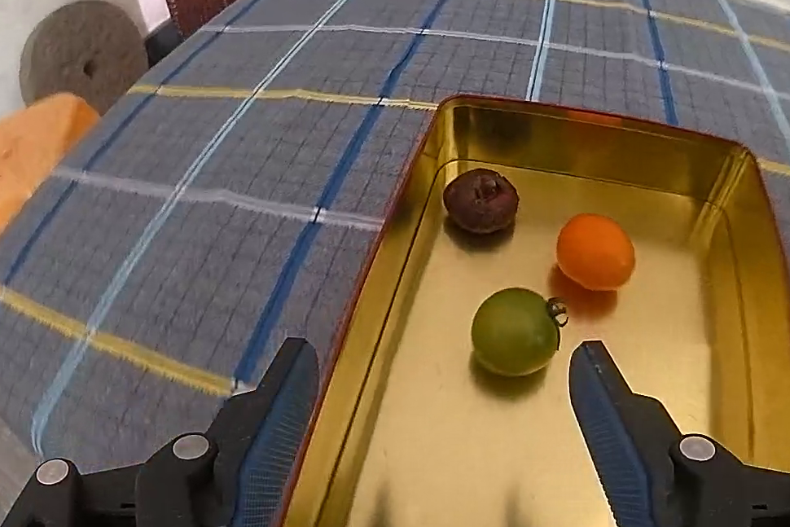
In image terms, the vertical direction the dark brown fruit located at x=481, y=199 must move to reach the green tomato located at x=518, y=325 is down.
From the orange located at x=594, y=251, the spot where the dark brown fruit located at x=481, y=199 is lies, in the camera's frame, 0.049 m to the left, 0.024 m up and 0.031 m forward.
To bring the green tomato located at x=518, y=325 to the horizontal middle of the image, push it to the left.
